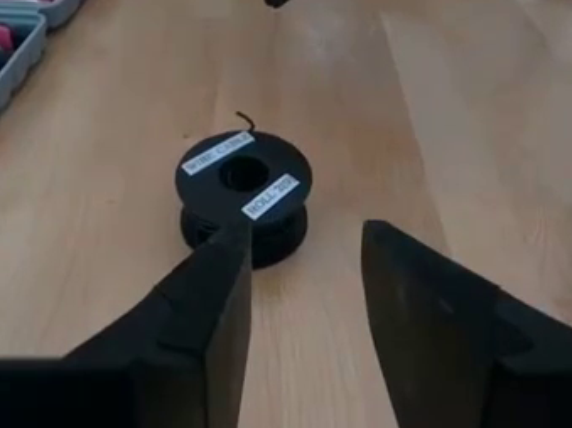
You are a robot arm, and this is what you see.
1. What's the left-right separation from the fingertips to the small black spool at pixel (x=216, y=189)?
left by 0.030 m
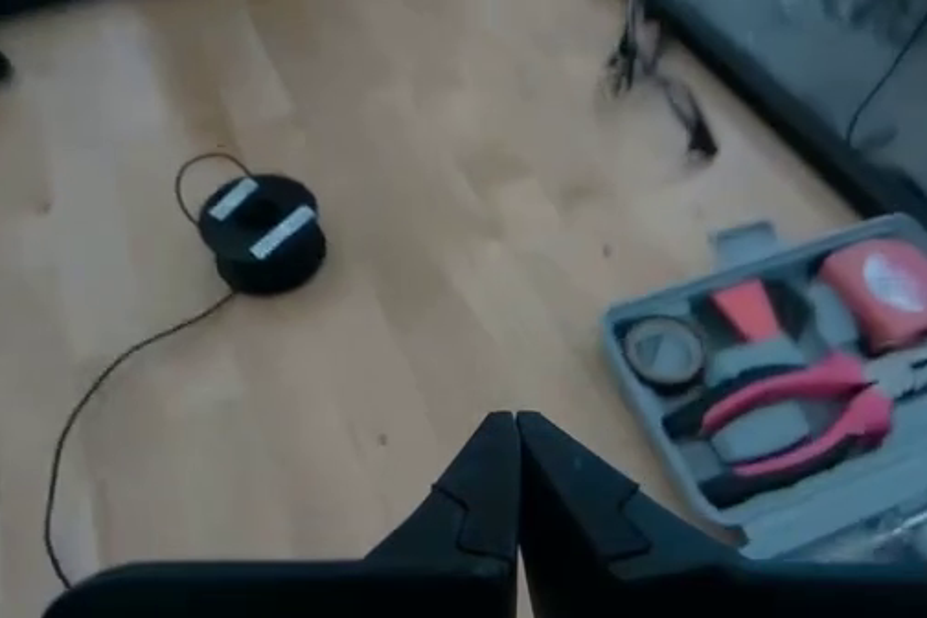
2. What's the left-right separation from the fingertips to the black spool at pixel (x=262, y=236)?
left by 0.121 m
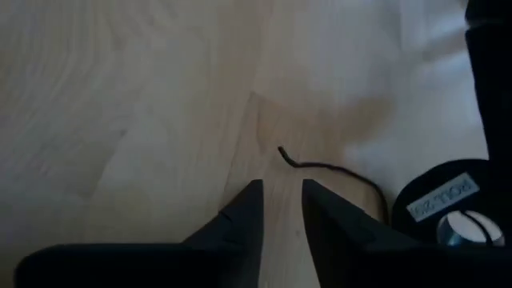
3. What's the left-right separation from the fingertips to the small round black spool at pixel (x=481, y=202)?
right by 0.088 m
